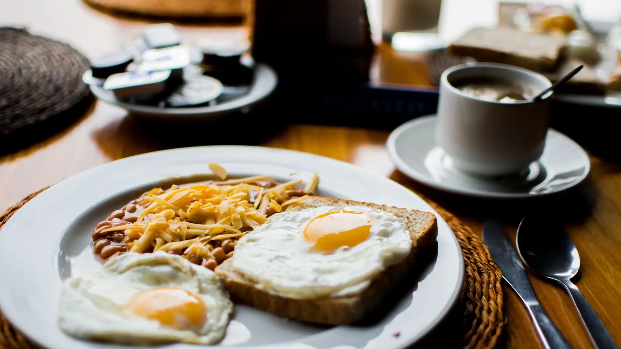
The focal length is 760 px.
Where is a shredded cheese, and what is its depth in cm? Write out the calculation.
Location: (207, 214)
Endpoints: (102, 230), (317, 182)
Size in pixels = sqrt((317 - 102)**2 + (230 - 182)**2) = 220 px
Physical size ~ 13.4 cm
Distance = focal length * physical size / size in pixels = 760 * 13.4 / 220 = 46.3 cm
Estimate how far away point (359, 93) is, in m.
0.642
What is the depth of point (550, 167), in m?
0.563
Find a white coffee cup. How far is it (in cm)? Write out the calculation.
Location: (490, 121)
Endpoints: (438, 102), (544, 141)
Size in pixels = sqrt((544 - 438)**2 + (141 - 102)**2) = 113 px
Physical size ~ 7.8 cm
Distance = focal length * physical size / size in pixels = 760 * 7.8 / 113 = 52.5 cm
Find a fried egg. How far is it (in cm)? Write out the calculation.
Location: (321, 251)
Endpoints: (231, 263), (410, 238)
Size in pixels = sqrt((410 - 231)**2 + (263 - 238)**2) = 181 px
Physical size ~ 10.1 cm
Distance = focal length * physical size / size in pixels = 760 * 10.1 / 181 = 42.4 cm
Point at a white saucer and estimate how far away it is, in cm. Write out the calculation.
Location: (446, 178)
Endpoints: (388, 152), (587, 174)
Size in pixels = sqrt((587 - 388)**2 + (174 - 152)**2) = 200 px
Physical size ~ 14.7 cm
Distance = focal length * physical size / size in pixels = 760 * 14.7 / 200 = 55.9 cm
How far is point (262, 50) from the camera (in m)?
0.677
